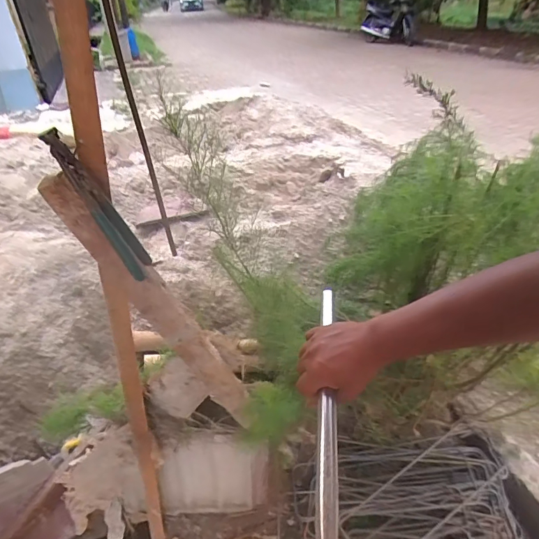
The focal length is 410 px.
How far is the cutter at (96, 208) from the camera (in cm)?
54.3
